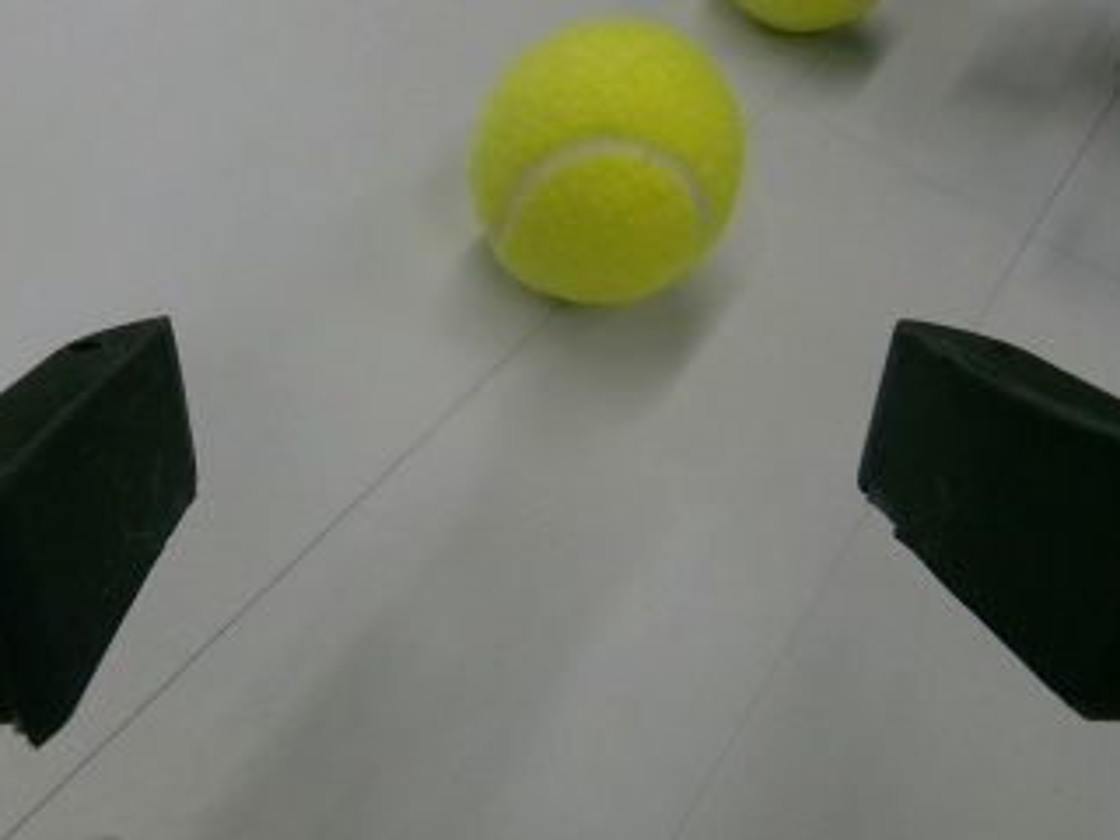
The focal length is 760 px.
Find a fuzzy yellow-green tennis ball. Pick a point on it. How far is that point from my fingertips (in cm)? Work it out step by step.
Where the fingertips would meet: pixel (512, 387), depth ≈ 10.8 cm
Fuzzy yellow-green tennis ball: pixel (607, 155), depth ≈ 15.8 cm
Ahead = object depth - fingertip depth = 15.8 - 10.8 = 5.0 cm
Right of the fingertips ≈ 2.2 cm
Down from the fingertips ≈ -5.0 cm
Straight-line distance = sqrt(ahead^2 + right^2 + down^2) = sqrt(5.0^2 + 2.2^2 + (-5.0)^2) = 7.4 cm
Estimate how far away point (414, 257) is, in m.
0.211
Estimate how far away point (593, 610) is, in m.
0.163
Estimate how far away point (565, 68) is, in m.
0.160
